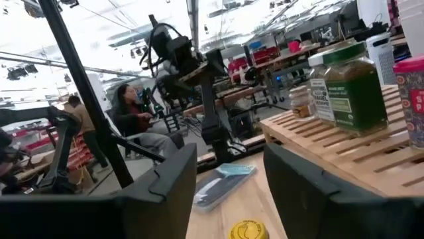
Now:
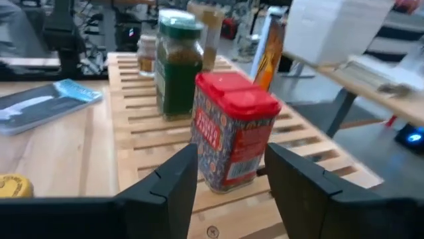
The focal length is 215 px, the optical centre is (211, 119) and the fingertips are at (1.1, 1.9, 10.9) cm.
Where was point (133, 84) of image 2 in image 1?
[302, 128]
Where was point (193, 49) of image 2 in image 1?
[363, 61]
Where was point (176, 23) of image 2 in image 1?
[337, 48]
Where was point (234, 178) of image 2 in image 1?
out of view
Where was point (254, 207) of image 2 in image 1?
out of view
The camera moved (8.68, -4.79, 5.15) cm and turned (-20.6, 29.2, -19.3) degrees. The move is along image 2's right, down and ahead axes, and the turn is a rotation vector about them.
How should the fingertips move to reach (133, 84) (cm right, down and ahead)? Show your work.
In image 1: (302, 128)
Lens distortion: small
Corrected for the turn = (302, 128) rotated by (20.6, -29.2, 19.3) degrees = (195, 61)
Shift in x = 195 − 133 = 62 px
Pixels from centre = 195 − 211 = -16 px
Depth = (focal length × move right − pixels from centre × move ahead) / shift = (215 × 8.68 − (-16) × 5.15) / 62 = (1866.2 − (-82.4)) / 62 = 1948.6 / 62 = 31.4 cm
Right of the camera = (x − centre x) × depth / focal length = (133 − 211) × 31.4 / 215 = -11.4 cm
Down from the camera = (y − centre y) × depth / focal length = (84 − 119) × 31.4 / 215 = -5.1 cm
From the fingertips = (right, down, depth) − fingertips = (-11.4, -5.1, 31.4) − (1.1, 1.9, 10.9) = (-12.5, -7.0, 20.5) cm
Between the fingers? no
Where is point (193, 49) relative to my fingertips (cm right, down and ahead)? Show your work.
In image 1: (363, 61)
Lens distortion: small
Corrected for the turn = (363, 61) rotated by (20.6, -29.2, 19.3) degrees = (264, 24)
Shift in x = 264 − 193 = 71 px
Pixels from centre = 264 − 211 = 53 px
Depth = (focal length × move right − pixels from centre × move ahead) / shift = (215 × 8.68 − 53 × 5.15) / 71 = (1866.2 − 272.95) / 71 = 1593.25 / 71 = 22.4 cm
Right of the camera = (x − centre x) × depth / focal length = (193 − 211) × 22.4 / 215 = -1.9 cm
Down from the camera = (y − centre y) × depth / focal length = (49 − 119) × 22.4 / 215 = -7.3 cm
From the fingertips = (right, down, depth) − fingertips = (-1.9, -7.3, 22.4) − (1.1, 1.9, 10.9) = (-3.0, -9.2, 11.5) cm
Between the fingers? no
